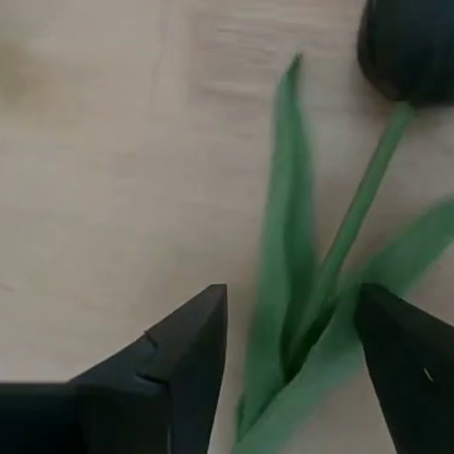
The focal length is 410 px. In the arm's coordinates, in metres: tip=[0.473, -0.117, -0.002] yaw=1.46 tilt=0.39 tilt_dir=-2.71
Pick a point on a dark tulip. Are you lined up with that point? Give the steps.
Dark tulip: at (443, 46)
Spot straight below the gripper: (298, 298)
Gap right in the picture ≈ 0.031 m
Gap up in the picture ≈ 0.055 m
Picture right, in the arm's axes = (cos(yaw), sin(yaw)) = (cos(1.46), sin(1.46)) = (0.111, 0.994)
Picture up, in the arm's axes = (-sin(yaw), cos(yaw)) = (-0.994, 0.111)
Move = gap right × picture right + gap up × picture up = 0.031 × (0.111, 0.994) + 0.055 × (-0.994, 0.111) = (-0.051, 0.037) m
New position = tip + move = (0.473, -0.117) + (-0.051, 0.037) = (0.422, -0.080) m
Length of the move = √((-0.051)² + 0.037²) = 0.063 m
Lined up (within 0.02 m)? 0.063 ≥ 0.02, so no
